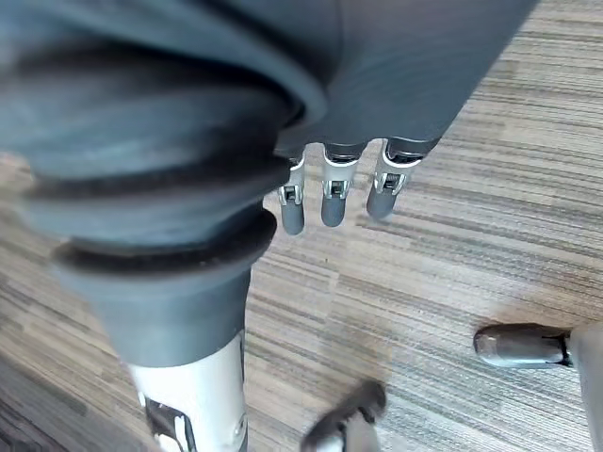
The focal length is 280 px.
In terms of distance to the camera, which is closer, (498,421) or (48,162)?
(48,162)

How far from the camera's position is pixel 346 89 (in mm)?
66

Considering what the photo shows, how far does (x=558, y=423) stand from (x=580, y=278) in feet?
0.761

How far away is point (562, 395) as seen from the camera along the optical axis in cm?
44.2

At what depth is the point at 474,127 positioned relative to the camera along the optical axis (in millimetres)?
507

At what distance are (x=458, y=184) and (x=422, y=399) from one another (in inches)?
15.11

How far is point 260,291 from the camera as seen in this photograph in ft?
1.957

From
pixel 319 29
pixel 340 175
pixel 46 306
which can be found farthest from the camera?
pixel 46 306

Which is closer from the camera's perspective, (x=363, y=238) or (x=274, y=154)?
(x=274, y=154)

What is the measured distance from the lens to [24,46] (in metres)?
0.038

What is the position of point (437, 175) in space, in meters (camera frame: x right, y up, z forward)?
(0.260, 0.112, 0.519)

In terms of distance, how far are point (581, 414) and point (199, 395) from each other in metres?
0.641

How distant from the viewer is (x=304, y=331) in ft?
1.847

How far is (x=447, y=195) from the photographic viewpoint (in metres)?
0.512

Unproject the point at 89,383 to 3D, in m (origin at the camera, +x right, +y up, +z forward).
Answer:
(-0.509, -0.364, 0.700)

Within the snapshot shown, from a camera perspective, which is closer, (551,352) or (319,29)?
(319,29)

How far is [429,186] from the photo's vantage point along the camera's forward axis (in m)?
0.522

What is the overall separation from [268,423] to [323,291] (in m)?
0.285

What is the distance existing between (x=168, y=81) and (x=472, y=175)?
1.881ft

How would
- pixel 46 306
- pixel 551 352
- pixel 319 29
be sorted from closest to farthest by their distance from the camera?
pixel 319 29
pixel 551 352
pixel 46 306

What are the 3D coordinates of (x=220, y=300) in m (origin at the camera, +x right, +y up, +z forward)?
(-0.016, -0.014, 0.062)

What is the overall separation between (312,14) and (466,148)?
0.567 meters

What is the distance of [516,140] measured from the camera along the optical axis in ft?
1.594
